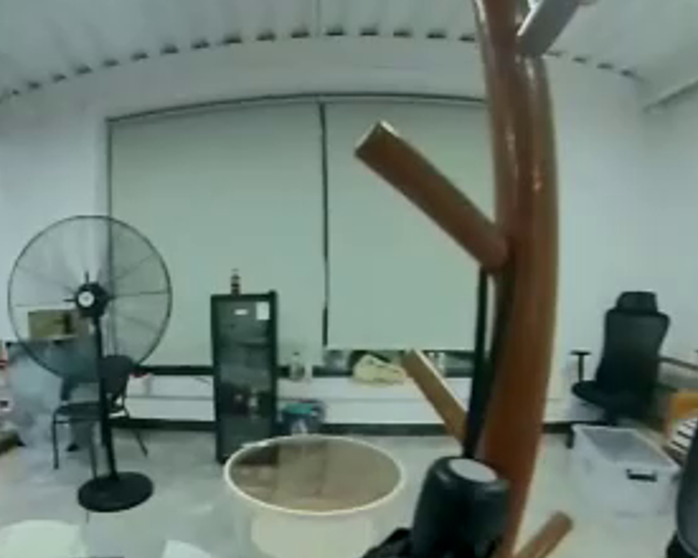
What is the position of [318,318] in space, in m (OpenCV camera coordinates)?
(-0.225, 0.295, 2.930)

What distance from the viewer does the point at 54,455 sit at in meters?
1.699

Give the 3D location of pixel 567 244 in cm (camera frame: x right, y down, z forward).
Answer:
(166.4, -31.0, 294.1)

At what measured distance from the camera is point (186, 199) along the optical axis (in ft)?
9.421

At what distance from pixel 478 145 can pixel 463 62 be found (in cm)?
63.9

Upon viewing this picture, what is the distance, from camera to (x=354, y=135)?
3.027 metres

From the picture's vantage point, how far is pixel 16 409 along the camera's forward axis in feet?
6.318

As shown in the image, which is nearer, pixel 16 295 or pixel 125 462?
pixel 16 295

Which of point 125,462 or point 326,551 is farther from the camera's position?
point 125,462

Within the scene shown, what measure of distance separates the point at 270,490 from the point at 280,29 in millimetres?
2915

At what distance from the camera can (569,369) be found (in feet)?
9.312

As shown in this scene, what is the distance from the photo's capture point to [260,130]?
2.955m

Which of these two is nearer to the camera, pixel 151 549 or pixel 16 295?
pixel 151 549

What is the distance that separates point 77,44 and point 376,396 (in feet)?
10.934

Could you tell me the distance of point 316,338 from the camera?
9.571 feet

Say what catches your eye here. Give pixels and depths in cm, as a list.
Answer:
- white basin (313, 493): 141.4 cm
- standing fan (92, 300): 150.6 cm

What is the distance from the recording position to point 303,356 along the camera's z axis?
2.841 metres

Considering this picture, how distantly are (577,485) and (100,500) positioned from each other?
2621 mm
